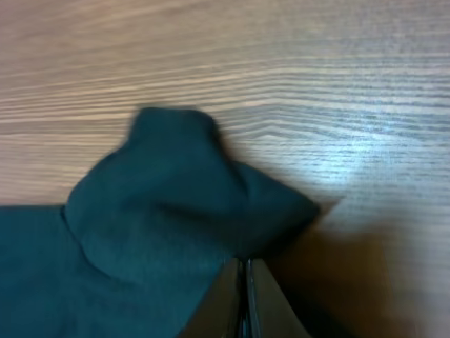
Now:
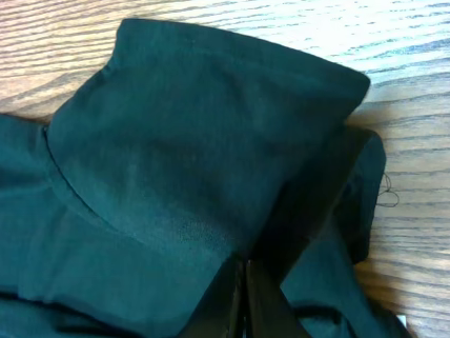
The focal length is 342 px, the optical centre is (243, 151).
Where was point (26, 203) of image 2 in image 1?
out of view
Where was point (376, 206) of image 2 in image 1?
out of view
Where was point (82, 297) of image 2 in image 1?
out of view
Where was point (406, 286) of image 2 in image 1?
out of view
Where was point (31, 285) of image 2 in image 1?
out of view
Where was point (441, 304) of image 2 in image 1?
out of view
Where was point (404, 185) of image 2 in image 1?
out of view
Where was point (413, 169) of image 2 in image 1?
out of view
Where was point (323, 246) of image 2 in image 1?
out of view
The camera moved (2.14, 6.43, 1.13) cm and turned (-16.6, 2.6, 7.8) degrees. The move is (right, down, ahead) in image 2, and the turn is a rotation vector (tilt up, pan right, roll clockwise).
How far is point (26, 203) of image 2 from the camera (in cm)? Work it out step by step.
Same point in image 1: out of view, so can't triangulate
Estimated depth ≈ 28.1 cm
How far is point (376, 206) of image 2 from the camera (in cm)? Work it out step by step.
Same point in image 1: out of view, so can't triangulate
Estimated depth ≈ 19.9 cm
